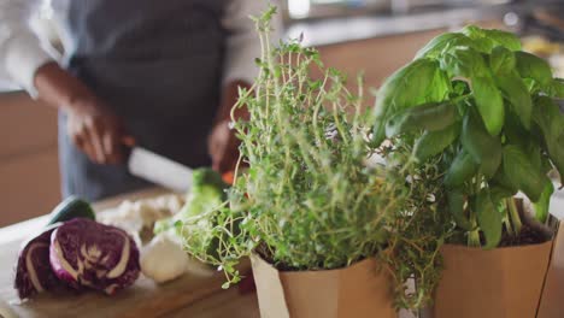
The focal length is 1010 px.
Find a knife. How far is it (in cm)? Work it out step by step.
Pixel: (159, 170)
Edges: (129, 157), (191, 183)
Apparent span = √((191 − 129)² + (183 − 157)²) = 67 px
Real span ≈ 10.6 cm
Distance from the camera = focal length × real span / apparent span = 1010 × 10.6 / 67 = 159.8 cm
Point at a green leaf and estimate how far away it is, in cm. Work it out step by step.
Pixel: (409, 92)
Edges: (374, 127), (439, 68)
Apparent span = √((439 − 374)² + (127 − 68)²) = 88 px
Real span ≈ 8.7 cm
Distance from the camera = focal length × real span / apparent span = 1010 × 8.7 / 88 = 99.9 cm
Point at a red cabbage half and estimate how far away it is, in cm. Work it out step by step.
Pixel: (94, 255)
Edges: (51, 241), (139, 271)
Apparent span = √((139 − 51)² + (271 − 241)²) = 93 px
Real span ≈ 11.1 cm
Distance from the camera = focal length × real span / apparent span = 1010 × 11.1 / 93 = 120.5 cm
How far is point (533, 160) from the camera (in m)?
0.987
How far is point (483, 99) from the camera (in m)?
0.963
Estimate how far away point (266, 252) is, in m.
1.002
